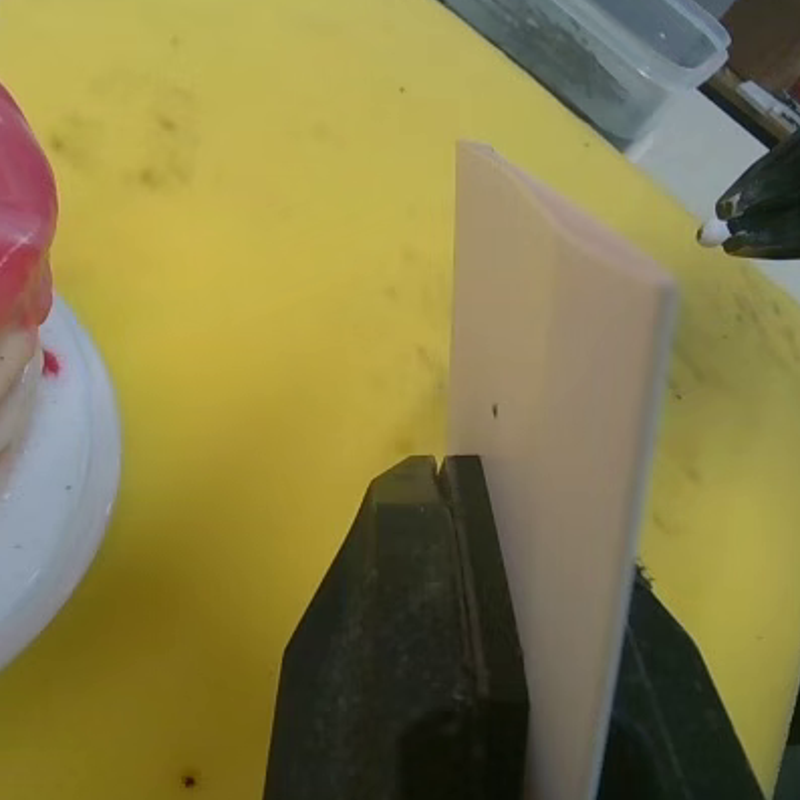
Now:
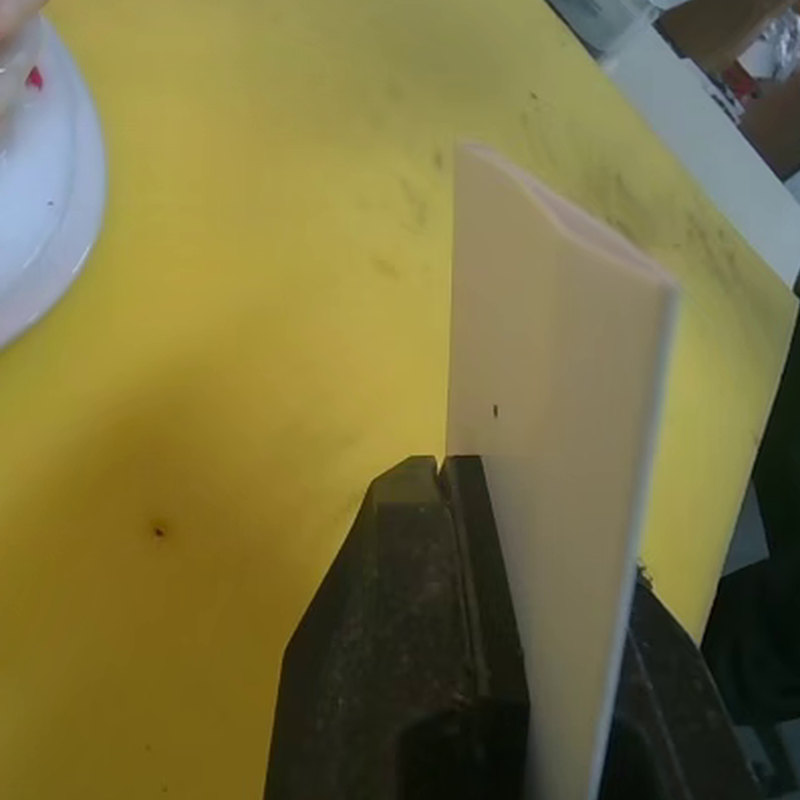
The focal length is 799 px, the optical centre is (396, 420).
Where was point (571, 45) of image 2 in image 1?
[594, 144]
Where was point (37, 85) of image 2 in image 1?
[53, 371]
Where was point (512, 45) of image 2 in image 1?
[531, 164]
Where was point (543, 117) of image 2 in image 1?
hidden
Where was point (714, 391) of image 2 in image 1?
[776, 495]
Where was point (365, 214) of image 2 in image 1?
[382, 396]
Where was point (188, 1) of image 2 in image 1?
[200, 222]
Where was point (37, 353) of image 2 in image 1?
[68, 628]
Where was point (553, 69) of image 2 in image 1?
[576, 177]
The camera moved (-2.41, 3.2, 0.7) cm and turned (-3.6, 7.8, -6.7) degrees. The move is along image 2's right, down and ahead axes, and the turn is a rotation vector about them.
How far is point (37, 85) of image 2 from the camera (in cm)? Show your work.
In image 1: (53, 371)
Lens distortion: small
Without the rotation = (53, 371) rotated by (3.6, -7.8, 6.7) degrees = (-76, 265)
Disparity in y = 265 - 85 = 180 px
Pixels from centre = 265 - 420 = -155 px
Depth = (focal length * move down - pixels from centre * move ahead) / disparity = (799 * 3.2 - (-155) * 0.7) / 180 = (2556.8 - (-108.5)) / 180 = 2665.3 / 180 = 14.8 cm
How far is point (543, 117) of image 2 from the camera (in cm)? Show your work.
In image 1: hidden, so can't triangulate
Depth ≈ 31.7 cm
